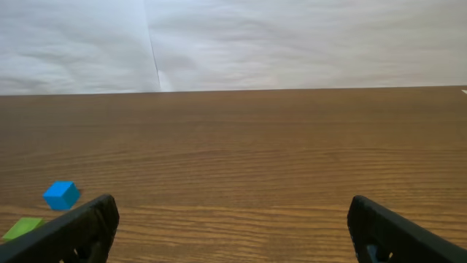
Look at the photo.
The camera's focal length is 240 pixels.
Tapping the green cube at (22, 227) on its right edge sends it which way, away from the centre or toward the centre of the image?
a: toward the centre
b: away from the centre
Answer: b
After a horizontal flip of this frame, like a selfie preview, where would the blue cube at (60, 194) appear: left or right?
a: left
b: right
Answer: b
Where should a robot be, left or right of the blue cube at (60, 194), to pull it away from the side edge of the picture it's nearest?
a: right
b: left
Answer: a
